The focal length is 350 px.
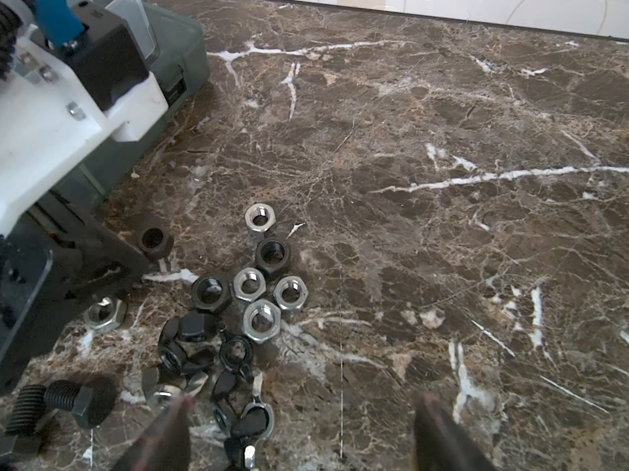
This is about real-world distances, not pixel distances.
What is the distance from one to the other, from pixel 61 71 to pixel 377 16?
1.123 ft

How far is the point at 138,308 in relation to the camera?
0.750 feet

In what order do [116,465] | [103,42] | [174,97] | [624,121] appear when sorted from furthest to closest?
[624,121], [174,97], [103,42], [116,465]

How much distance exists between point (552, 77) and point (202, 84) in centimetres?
33.8

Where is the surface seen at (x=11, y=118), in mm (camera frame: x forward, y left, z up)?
(131, 121, 43)

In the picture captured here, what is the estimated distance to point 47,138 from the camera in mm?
136

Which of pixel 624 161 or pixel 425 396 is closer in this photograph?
pixel 425 396

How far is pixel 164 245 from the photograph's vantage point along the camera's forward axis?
0.240 m

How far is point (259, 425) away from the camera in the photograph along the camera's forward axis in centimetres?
19.4

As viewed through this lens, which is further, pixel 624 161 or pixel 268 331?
pixel 624 161

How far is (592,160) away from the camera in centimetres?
30.1

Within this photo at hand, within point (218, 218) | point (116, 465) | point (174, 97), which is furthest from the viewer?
point (174, 97)

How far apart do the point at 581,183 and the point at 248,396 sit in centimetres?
29.8

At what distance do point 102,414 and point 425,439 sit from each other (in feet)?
0.610

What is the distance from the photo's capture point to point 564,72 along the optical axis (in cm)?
34.9

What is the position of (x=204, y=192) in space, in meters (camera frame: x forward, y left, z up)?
(0.269, 0.086, 0.032)

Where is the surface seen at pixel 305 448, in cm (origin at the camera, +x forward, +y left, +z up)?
(20.0, 0.6, -11.2)

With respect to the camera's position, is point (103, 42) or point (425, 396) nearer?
point (103, 42)

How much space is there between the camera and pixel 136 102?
6.05 inches

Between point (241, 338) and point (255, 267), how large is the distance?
0.048m

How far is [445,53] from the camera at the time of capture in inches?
13.96

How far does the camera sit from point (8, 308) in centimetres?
12.7

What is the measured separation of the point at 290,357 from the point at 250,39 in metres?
0.296
